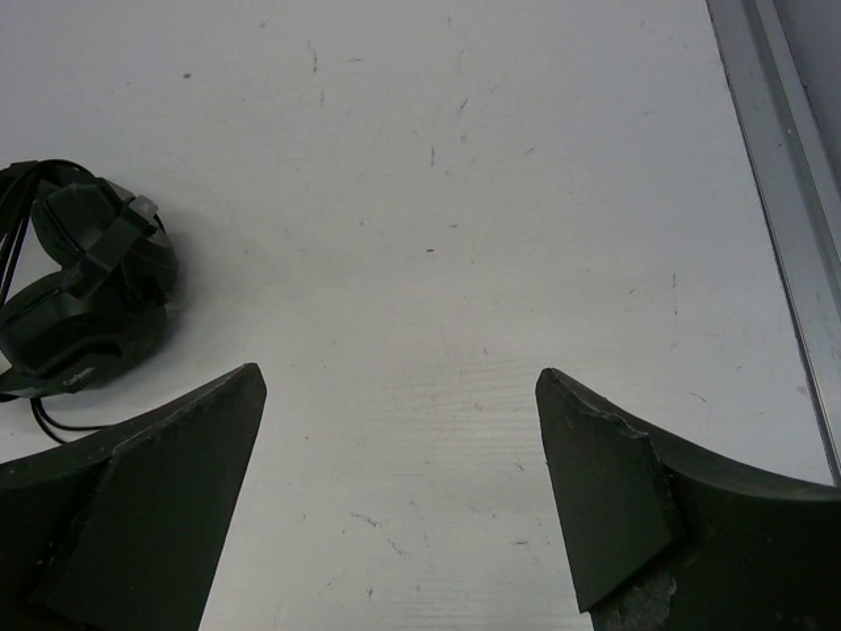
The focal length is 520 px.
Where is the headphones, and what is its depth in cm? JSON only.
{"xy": [86, 322], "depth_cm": 28.2}
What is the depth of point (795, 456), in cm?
24.6
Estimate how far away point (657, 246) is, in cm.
29.2
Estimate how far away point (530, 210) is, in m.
0.316
